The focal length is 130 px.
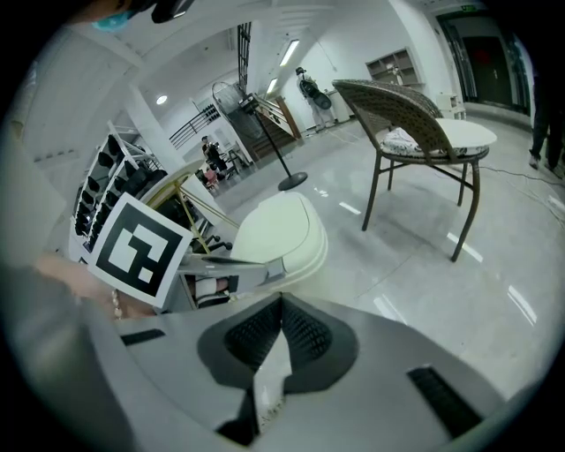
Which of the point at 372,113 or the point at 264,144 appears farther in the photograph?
the point at 264,144

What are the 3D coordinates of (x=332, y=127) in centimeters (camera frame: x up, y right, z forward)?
(192.0, 94.9, 223.4)

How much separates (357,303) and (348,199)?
0.68 metres

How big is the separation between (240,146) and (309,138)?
172.4 cm

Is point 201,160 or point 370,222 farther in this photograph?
point 370,222

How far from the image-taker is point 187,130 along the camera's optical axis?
4.08m

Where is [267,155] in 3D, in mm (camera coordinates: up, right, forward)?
(1679, -437, 3063)

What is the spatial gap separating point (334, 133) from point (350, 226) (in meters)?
1.84

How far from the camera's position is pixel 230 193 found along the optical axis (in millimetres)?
1866

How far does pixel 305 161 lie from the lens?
1911 millimetres

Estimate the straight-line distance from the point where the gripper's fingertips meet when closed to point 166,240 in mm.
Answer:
96

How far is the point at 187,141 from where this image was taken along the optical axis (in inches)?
167.67

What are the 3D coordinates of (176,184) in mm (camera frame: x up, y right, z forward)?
(152, -424, 425)

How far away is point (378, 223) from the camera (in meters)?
0.61

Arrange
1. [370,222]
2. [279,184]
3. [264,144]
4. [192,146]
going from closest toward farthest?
[370,222], [279,184], [264,144], [192,146]

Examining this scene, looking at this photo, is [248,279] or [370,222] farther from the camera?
[370,222]

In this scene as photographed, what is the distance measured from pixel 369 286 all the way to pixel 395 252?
193 millimetres

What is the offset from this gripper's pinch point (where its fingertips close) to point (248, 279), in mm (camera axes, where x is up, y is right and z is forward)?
(-19, -40, 54)

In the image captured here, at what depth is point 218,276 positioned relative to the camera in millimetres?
129

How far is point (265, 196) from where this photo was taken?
1703mm

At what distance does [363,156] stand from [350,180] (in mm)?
554

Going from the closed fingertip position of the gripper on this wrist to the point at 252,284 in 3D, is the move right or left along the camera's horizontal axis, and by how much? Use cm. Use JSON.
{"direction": "left", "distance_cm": 3.6}

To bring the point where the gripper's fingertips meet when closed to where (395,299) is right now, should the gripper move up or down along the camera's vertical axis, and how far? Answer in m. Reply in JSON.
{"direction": "down", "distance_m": 0.213}

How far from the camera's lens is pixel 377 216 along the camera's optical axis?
64.8cm

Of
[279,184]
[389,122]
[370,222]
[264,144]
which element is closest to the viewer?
[389,122]

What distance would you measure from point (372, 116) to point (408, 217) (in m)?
0.52

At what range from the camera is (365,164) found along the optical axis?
113.5cm
